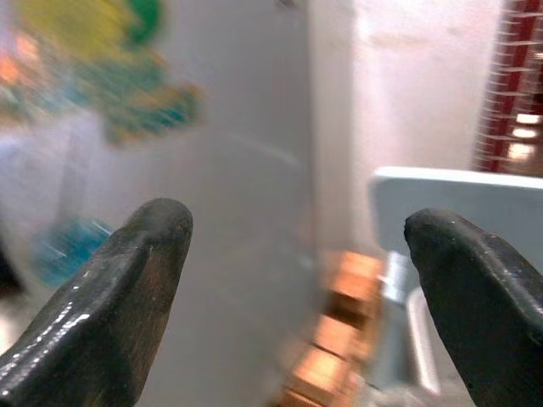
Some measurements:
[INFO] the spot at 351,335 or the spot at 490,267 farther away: the spot at 351,335
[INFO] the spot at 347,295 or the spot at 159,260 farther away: the spot at 347,295
